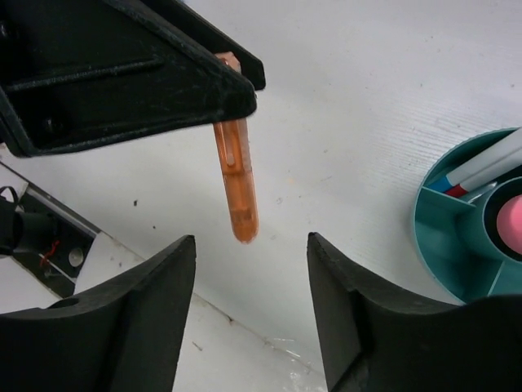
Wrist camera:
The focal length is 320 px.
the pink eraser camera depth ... 7.7 inches
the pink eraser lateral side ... Right
